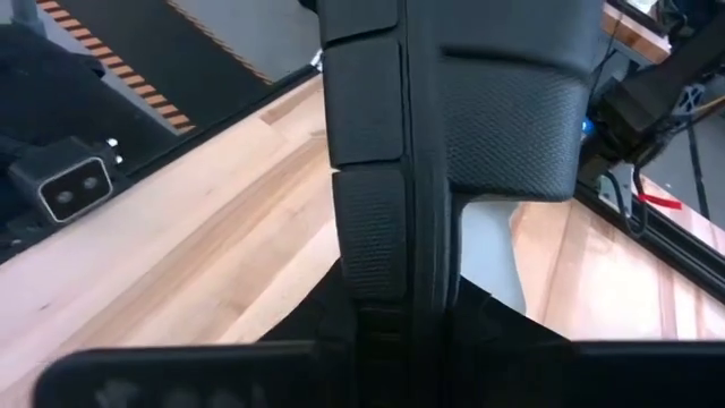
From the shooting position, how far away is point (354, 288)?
0.253ft

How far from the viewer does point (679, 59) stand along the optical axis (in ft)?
1.26

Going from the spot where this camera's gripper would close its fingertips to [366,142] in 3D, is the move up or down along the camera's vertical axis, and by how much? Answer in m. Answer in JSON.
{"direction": "up", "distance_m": 0.031}

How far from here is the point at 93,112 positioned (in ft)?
1.91

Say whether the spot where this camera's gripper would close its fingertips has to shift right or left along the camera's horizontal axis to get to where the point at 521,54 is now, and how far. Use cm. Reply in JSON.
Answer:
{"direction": "right", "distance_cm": 2.2}

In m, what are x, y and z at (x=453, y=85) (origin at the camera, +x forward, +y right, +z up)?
(0.075, 0.019, 0.023)

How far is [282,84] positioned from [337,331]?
1.372 ft

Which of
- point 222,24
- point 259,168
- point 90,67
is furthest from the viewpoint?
point 222,24

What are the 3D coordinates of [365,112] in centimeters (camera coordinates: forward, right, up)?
(7.6, 0.1, 1.8)

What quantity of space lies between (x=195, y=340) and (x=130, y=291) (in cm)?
5.8

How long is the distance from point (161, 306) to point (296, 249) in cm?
11.0

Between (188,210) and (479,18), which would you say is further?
(188,210)

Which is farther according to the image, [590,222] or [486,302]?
[590,222]

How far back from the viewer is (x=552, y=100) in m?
0.08

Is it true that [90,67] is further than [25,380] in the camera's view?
Yes

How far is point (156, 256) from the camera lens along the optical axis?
27.9cm

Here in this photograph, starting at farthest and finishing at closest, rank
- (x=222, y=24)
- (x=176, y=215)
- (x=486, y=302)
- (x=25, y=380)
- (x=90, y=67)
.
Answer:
(x=222, y=24), (x=90, y=67), (x=176, y=215), (x=25, y=380), (x=486, y=302)

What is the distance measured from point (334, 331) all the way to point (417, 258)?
0.02m

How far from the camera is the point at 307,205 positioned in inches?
13.90

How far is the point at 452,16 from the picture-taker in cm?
7.4

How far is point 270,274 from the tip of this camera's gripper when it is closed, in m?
0.21

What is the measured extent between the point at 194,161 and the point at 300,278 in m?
0.15

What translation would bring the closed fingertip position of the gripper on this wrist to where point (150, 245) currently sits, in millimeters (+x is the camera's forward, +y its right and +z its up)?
(172, -171, -16)

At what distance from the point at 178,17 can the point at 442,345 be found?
6.612 feet

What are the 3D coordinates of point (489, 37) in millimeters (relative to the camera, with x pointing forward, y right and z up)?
(74, 26, 33)

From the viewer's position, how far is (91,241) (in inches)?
10.55

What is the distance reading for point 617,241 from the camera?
491 millimetres
